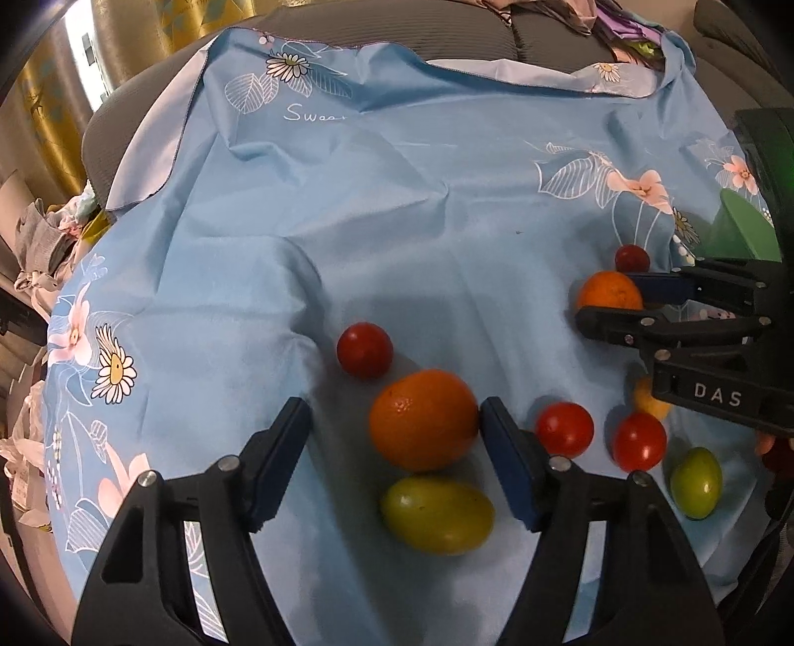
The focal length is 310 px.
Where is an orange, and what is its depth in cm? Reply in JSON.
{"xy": [423, 419], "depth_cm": 10.4}
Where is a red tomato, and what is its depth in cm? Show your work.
Position in the image: (364, 349)
Opposite edges: (365, 321), (365, 380)
Apparent size = 380 - 321 = 59 px
Real size ≈ 2.8 cm
Depth = focal length × real size / apparent size = 310 × 2.8 / 59 = 14.7 cm
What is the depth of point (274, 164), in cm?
25.3
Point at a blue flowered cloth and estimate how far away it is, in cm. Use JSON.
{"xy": [397, 199], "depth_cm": 17.8}
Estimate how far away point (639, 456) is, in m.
0.10
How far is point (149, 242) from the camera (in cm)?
20.3
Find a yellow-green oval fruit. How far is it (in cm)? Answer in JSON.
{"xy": [438, 513], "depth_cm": 9.4}
